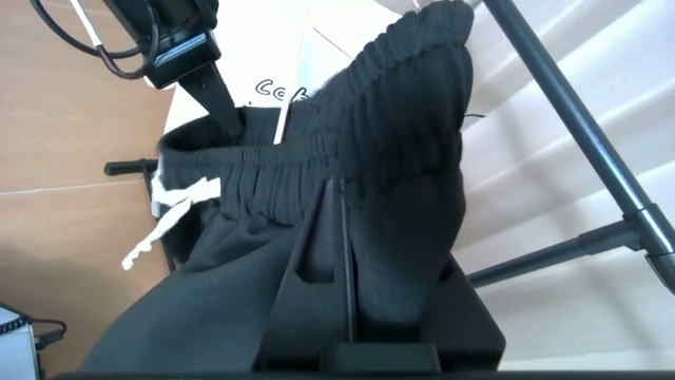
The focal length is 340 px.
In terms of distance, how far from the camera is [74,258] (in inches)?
41.27

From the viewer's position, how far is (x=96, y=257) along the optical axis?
3.550ft

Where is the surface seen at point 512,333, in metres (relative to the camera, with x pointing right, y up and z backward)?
(0.368, -0.291, -0.696)

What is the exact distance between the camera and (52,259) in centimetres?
101.6

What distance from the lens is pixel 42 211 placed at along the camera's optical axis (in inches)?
41.38

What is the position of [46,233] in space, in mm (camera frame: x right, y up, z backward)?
(-879, -128, -1033)

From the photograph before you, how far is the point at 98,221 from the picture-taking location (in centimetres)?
112.9

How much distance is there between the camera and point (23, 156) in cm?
108.4

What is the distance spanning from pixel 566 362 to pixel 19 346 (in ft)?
3.602

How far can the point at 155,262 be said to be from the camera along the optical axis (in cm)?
114.9

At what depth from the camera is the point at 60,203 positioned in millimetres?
1089

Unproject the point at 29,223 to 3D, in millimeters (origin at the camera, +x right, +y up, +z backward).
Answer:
(-920, -94, -1018)

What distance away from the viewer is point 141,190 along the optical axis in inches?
49.17
